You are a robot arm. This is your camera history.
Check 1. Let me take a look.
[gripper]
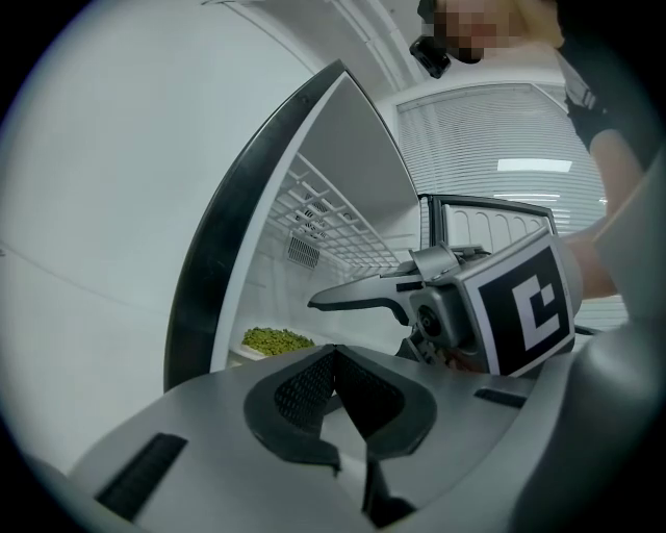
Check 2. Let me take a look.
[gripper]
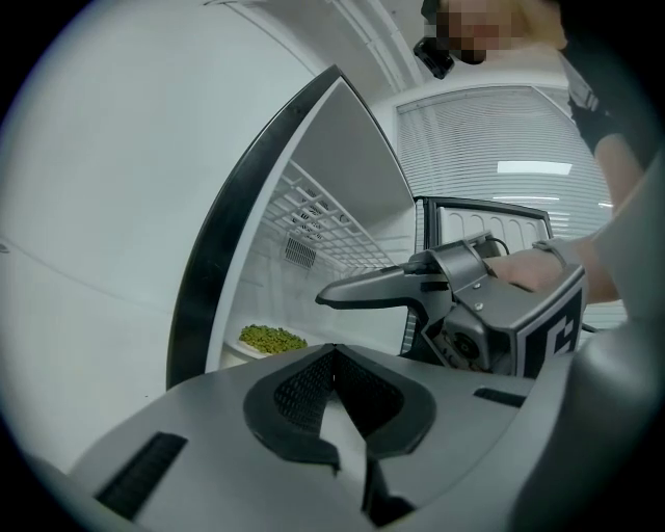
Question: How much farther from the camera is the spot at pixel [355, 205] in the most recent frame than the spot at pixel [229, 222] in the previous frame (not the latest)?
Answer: 39.5 centimeters

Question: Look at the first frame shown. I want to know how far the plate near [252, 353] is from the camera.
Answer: approximately 12.6 centimeters

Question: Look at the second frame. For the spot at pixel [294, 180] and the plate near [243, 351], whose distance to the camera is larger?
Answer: the spot at pixel [294, 180]

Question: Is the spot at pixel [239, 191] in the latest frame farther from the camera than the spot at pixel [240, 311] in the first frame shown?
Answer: no

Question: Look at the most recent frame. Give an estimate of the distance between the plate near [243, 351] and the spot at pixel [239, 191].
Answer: approximately 13.0 centimeters

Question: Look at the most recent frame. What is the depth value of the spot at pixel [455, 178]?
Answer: approximately 51.0 centimeters

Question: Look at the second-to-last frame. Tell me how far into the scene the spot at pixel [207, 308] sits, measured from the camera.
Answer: approximately 5.8 centimeters

